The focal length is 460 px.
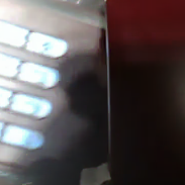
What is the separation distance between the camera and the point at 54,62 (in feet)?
0.864

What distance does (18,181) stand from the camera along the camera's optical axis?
0.841ft

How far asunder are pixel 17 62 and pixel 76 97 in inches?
1.55

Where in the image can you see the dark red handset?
(162,89)

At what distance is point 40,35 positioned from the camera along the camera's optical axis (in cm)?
26.2

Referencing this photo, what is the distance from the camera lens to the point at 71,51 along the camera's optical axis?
0.265 metres

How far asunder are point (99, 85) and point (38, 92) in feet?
0.117

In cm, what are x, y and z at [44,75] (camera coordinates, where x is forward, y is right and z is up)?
(26.2, -2.8, 1.0)

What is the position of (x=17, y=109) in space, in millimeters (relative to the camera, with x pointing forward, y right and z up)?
(258, -42, -10)

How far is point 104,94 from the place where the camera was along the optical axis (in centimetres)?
26.6

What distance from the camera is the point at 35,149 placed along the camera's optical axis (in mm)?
259

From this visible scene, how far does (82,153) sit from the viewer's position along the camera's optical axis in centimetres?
26.5

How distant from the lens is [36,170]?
25.9 cm
